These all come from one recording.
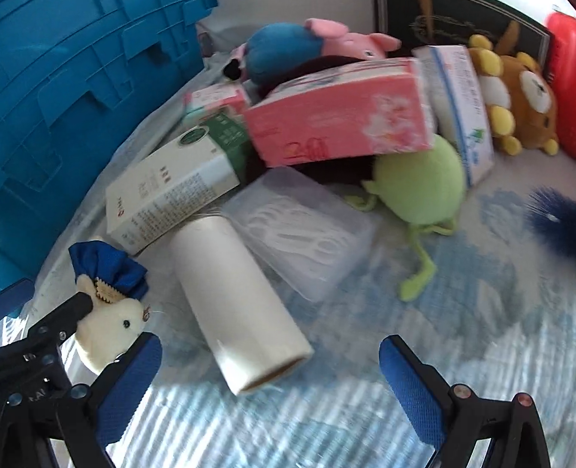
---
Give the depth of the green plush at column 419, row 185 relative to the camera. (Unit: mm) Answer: 152 mm
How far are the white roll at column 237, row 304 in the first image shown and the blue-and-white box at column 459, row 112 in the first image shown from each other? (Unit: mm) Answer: 213 mm
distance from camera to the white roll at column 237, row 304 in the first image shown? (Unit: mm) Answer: 124 mm
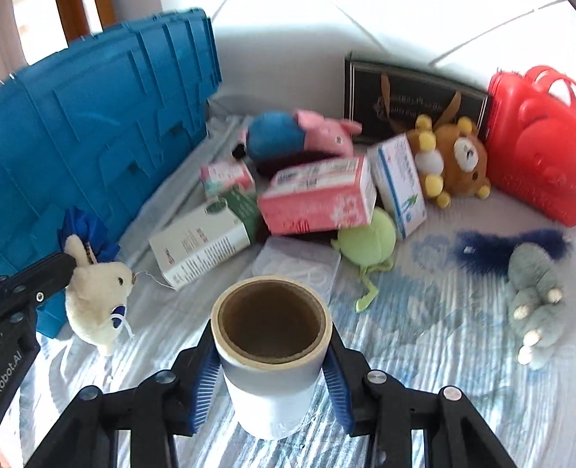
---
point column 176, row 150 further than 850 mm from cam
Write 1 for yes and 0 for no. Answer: 0
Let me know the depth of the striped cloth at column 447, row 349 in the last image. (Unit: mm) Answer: 225 mm
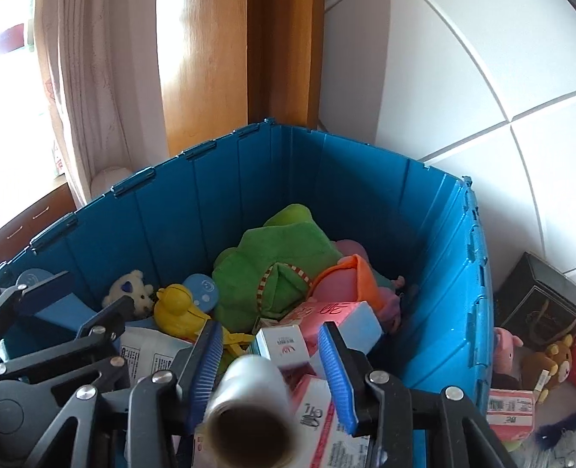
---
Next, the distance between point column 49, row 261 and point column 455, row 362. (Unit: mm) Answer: 384 mm
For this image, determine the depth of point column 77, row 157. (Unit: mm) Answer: 745 mm
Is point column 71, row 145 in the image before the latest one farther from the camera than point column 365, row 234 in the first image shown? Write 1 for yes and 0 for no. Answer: 1
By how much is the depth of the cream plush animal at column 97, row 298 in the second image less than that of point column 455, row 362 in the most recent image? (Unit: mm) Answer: 29 mm
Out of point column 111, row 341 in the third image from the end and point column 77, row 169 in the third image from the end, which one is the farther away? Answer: point column 77, row 169 in the third image from the end
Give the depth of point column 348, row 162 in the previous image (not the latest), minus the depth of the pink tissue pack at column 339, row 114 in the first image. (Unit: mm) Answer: 145 mm
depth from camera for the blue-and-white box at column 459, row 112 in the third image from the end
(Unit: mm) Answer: 159 mm
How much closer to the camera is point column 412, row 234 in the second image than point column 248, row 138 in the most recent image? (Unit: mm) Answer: 108 mm
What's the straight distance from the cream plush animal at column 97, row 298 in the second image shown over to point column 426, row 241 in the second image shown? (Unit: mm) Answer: 365 mm
